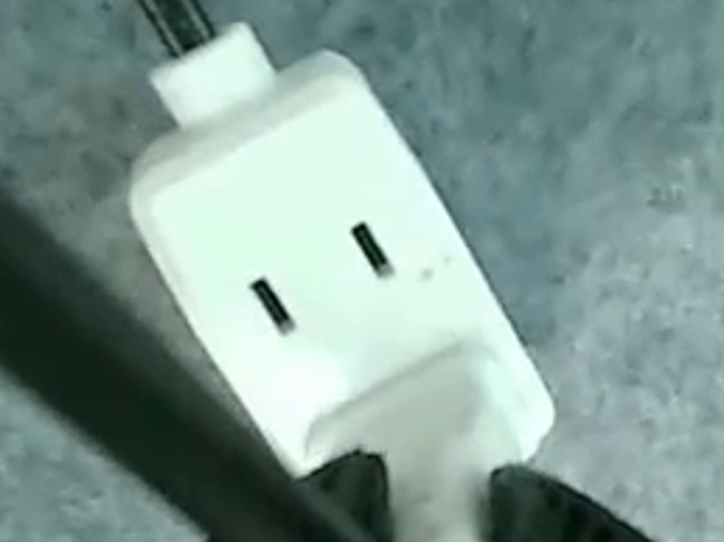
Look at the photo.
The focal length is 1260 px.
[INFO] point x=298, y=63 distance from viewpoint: 12.2 cm.
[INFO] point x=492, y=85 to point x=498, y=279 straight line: 2.2 cm.
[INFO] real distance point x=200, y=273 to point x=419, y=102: 3.1 cm.
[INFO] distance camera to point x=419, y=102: 13.4 cm.
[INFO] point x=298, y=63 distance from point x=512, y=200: 2.9 cm.
